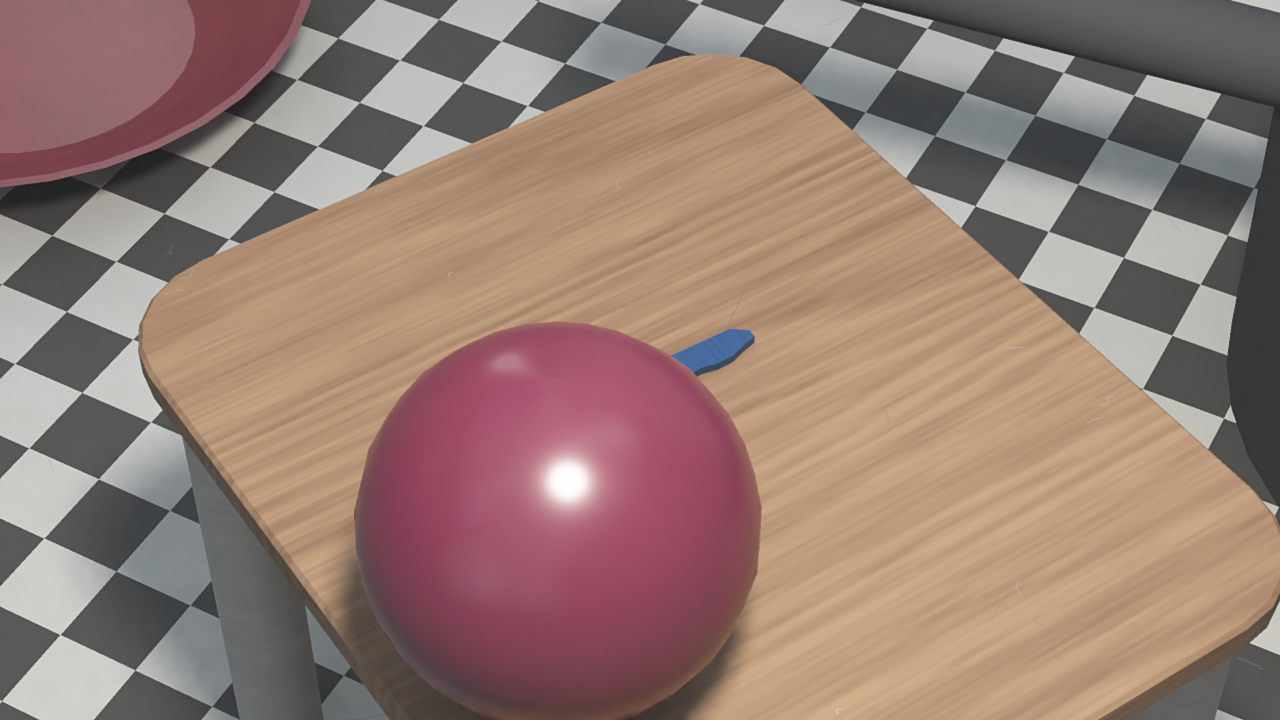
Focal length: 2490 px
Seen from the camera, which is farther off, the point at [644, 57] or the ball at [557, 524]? The point at [644, 57]
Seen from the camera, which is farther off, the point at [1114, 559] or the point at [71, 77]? The point at [71, 77]
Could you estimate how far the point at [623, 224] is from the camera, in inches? ~20.0 inches
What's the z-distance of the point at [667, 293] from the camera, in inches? ~19.4 inches
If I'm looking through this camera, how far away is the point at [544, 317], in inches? ~19.3 inches
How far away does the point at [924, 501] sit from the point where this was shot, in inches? ~17.9 inches
